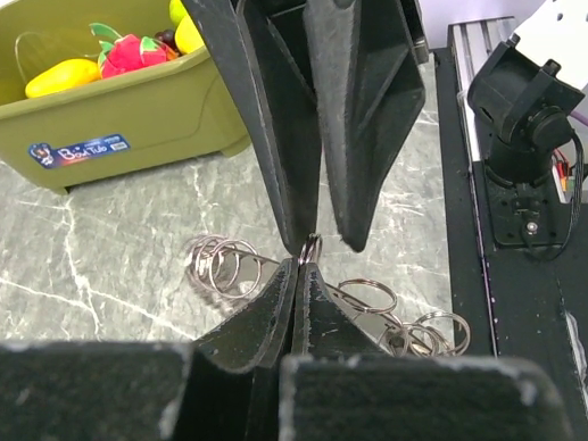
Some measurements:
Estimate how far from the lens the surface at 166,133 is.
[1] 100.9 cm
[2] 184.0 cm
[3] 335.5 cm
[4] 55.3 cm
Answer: 4
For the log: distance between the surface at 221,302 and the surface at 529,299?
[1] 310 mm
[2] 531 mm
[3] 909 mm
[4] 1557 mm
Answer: 1
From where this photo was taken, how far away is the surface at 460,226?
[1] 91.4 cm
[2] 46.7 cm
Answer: 2
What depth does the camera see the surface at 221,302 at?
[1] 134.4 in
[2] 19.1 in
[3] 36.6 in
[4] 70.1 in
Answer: 2
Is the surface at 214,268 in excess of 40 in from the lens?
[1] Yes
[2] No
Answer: 2
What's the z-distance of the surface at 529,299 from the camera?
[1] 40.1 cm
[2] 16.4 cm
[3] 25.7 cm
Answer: 1
